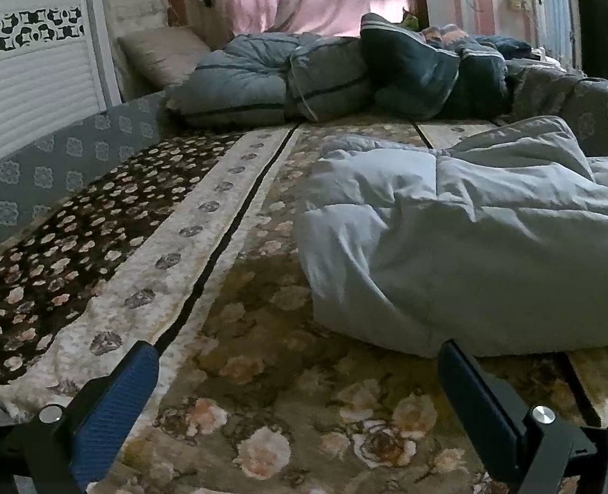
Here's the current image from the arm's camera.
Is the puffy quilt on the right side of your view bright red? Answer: No, the puffy quilt on the right is a pale grey.
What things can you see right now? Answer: I can see a flowered blanket spread over a bed, a pale grey quilt, a heap of darker bedding, a pillow and a pink curtain.
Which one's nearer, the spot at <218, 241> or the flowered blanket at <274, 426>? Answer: the flowered blanket at <274, 426>
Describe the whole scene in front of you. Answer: I'm looking across a wide surface like a bed, covered with a brown floral blanket that has a pale band and dark stripes. A bulky pale quilt lies on the right, and more bedding is heaped at the far end in front of a pink curtain. My two gripper fingers show at the bottom of the view, with nothing between them.
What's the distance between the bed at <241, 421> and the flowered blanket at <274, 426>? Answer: about 3.0 cm
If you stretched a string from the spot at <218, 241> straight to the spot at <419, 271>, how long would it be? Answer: about 36.7 cm
